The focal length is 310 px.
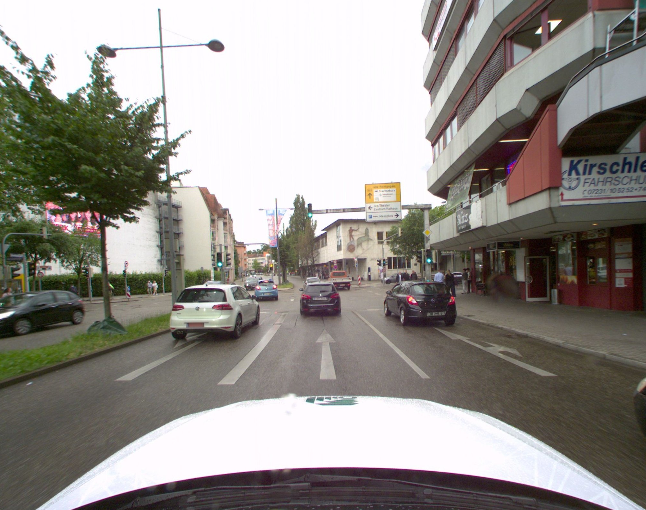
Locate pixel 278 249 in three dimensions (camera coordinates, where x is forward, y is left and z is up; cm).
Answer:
(4128, 590, 63)

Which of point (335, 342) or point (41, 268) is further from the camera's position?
point (41, 268)

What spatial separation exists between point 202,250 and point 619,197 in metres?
70.7

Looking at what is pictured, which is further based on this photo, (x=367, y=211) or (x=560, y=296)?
(x=367, y=211)

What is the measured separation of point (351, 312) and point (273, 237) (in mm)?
28776

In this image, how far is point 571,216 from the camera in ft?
28.4

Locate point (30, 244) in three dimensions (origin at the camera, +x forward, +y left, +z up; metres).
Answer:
(26.35, 24.29, 0.78)

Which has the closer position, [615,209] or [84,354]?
[84,354]

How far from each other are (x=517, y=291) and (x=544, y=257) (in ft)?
6.59

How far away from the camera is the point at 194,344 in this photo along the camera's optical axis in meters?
7.51

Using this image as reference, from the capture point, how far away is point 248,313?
9467 mm

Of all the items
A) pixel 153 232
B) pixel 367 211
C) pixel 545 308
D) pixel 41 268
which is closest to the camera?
pixel 545 308

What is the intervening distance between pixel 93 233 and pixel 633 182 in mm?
41989

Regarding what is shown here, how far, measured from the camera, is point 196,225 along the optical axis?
70.4 m

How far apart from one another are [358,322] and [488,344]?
448 cm

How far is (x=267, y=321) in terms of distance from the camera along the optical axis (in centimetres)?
1163

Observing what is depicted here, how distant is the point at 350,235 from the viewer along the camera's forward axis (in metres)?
50.7

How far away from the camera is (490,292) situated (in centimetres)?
1918

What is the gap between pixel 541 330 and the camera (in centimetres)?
801

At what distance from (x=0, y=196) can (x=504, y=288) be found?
2929cm

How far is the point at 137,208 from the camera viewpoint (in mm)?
8524

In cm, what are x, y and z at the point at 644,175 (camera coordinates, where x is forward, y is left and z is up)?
(836, -854, 208)

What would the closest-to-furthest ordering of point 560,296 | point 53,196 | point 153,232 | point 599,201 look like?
point 53,196 → point 599,201 → point 560,296 → point 153,232
